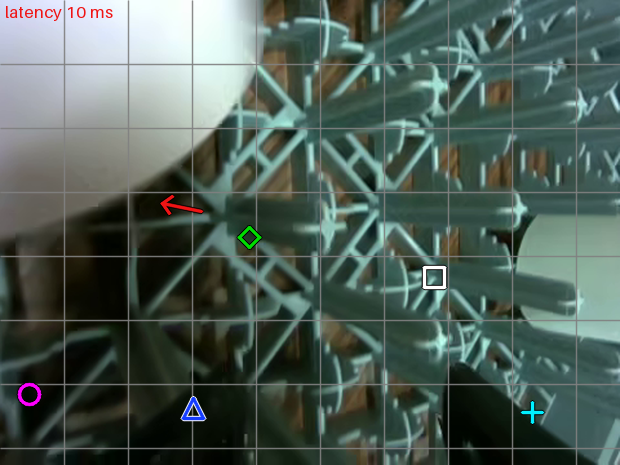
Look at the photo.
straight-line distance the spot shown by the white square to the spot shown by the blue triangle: 0.163 metres.
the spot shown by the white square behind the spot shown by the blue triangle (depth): 0.139 metres.
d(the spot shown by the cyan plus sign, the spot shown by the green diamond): 0.246 metres.
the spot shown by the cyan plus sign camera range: 0.276 metres.
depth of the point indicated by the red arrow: 0.156 metres.
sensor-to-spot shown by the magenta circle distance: 0.144 metres.
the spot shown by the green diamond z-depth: 0.154 metres.
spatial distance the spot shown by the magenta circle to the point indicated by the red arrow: 0.075 metres.
